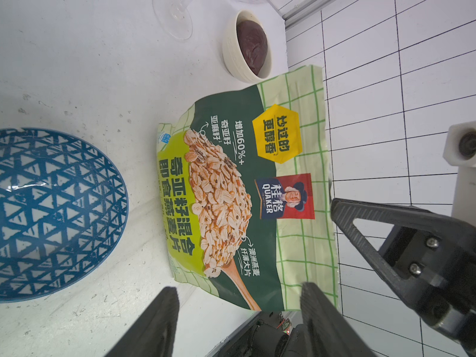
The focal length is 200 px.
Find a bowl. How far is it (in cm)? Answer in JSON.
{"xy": [32, 200], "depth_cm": 17.9}
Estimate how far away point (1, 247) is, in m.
0.160
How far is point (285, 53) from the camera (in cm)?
59.8
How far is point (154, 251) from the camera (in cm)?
26.9
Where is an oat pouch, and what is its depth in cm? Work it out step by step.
Location: (242, 155)
Endpoints: (237, 90), (256, 309)
Apparent size = √((256 - 237)² + (309 - 90)²) = 220 px
Actual size ≈ 20.5 cm
Distance from the camera = focal length × actual size / apparent size = 200 × 20.5 / 220 = 18.6 cm
